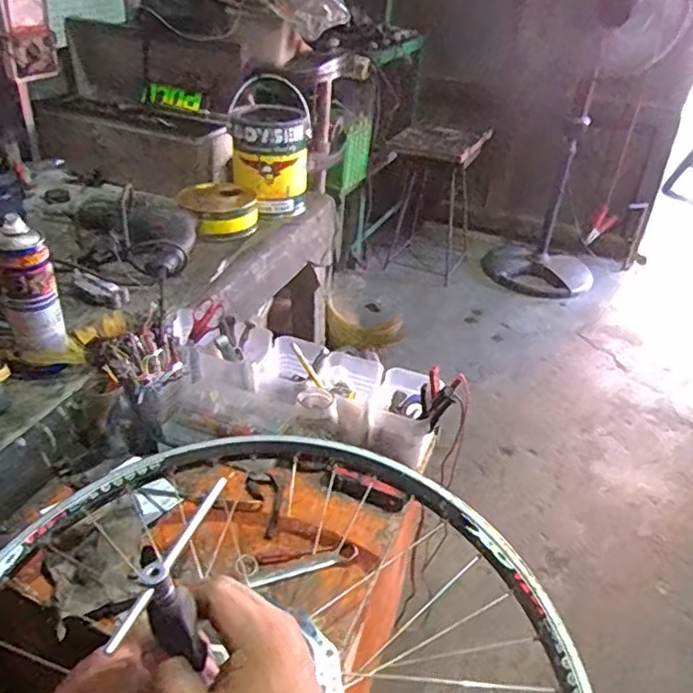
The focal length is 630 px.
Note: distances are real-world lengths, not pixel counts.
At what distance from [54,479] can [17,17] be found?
0.973 m

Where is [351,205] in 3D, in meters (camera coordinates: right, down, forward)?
(0.018, -0.494, 2.199)

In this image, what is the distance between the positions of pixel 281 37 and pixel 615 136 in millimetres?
1384

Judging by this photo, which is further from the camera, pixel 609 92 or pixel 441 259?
pixel 441 259

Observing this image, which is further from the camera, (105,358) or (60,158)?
(60,158)

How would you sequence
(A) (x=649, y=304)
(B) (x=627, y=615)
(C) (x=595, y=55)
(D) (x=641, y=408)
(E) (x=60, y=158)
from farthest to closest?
(A) (x=649, y=304) > (C) (x=595, y=55) > (D) (x=641, y=408) > (E) (x=60, y=158) > (B) (x=627, y=615)

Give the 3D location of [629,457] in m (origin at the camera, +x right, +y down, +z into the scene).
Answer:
(0.738, 0.291, 1.636)

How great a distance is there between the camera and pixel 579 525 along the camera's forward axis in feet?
4.712

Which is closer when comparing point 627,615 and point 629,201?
point 627,615

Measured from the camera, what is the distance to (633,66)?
6.771 ft

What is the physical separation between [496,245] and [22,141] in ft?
5.663

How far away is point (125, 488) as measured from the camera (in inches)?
26.24

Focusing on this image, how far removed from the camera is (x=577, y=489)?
5.008ft

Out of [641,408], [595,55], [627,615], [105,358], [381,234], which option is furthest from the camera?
[381,234]

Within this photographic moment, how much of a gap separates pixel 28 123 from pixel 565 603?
154.5 cm

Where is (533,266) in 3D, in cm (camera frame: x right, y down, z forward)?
(73.0, -31.2, 243.9)

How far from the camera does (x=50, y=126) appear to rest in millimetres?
1437

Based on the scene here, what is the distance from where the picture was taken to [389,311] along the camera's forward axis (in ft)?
7.013

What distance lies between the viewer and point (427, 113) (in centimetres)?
250.7

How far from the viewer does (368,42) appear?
2.062 m

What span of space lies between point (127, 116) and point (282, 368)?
3.069 ft

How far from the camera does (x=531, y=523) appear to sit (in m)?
1.422

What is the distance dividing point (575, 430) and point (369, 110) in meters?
1.289
